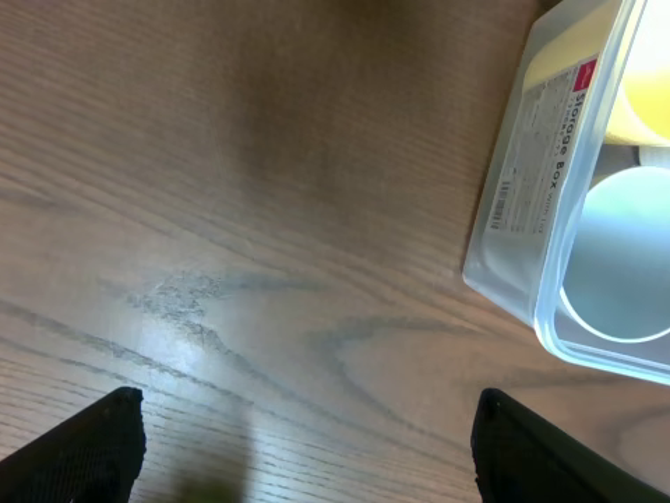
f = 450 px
distance camera to point (x=353, y=366) (cm) ... 28
lens-to-point (x=70, y=150) distance (cm) ... 23
measured depth of point (x=152, y=263) (cm) ... 25
real distance point (x=391, y=282) to point (x=70, y=150) (cm) ... 20
camera range to point (x=328, y=234) (cm) ... 27
dist point (x=328, y=234) to point (x=152, y=263) (cm) ... 10
